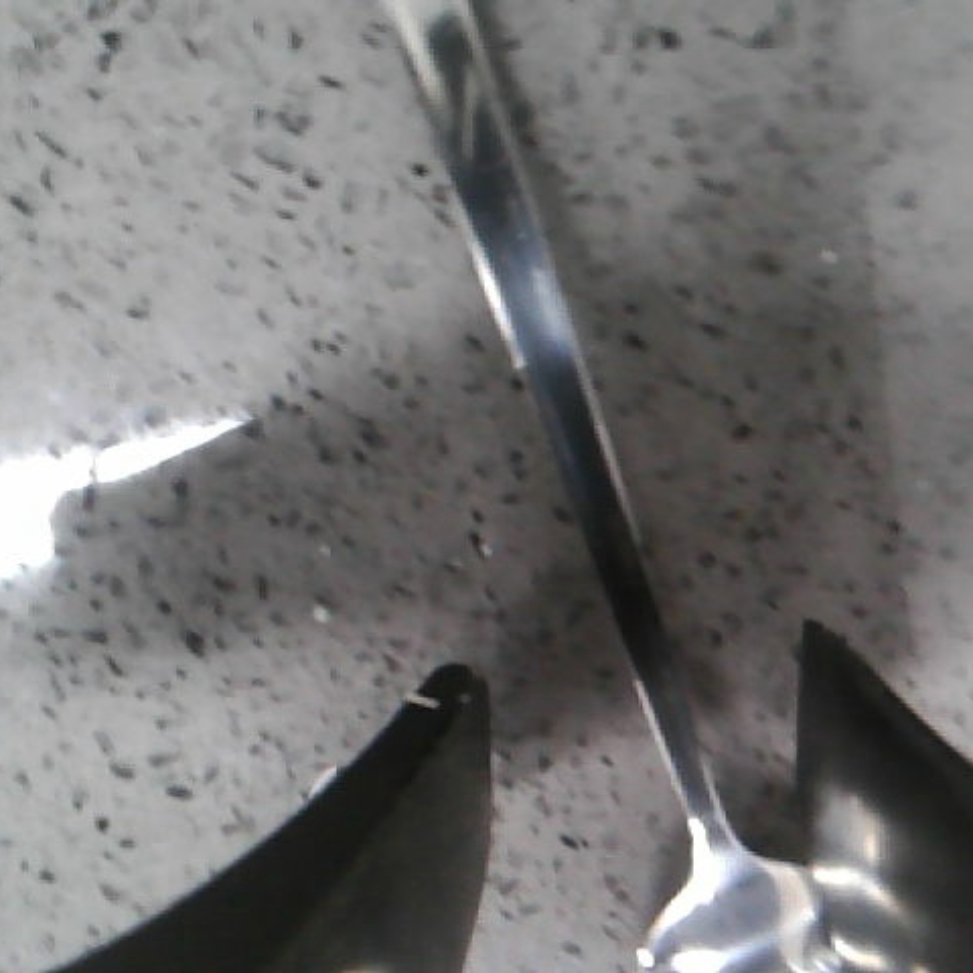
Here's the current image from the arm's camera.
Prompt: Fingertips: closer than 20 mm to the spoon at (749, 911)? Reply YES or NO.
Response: NO

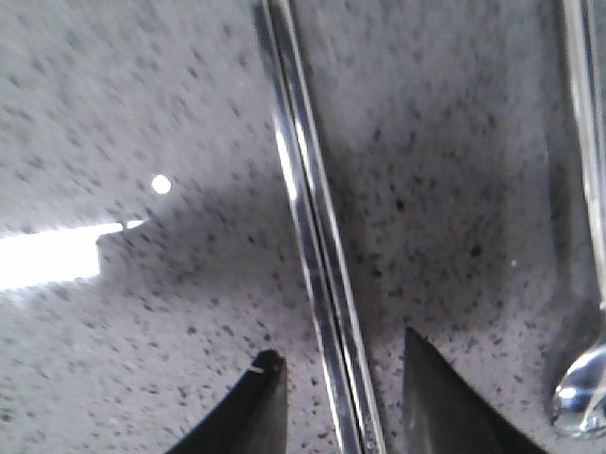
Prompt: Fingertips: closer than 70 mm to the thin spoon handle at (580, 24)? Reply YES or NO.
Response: NO

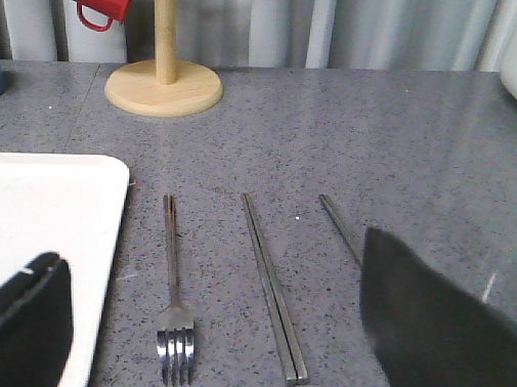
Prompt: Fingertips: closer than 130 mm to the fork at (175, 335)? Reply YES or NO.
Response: NO

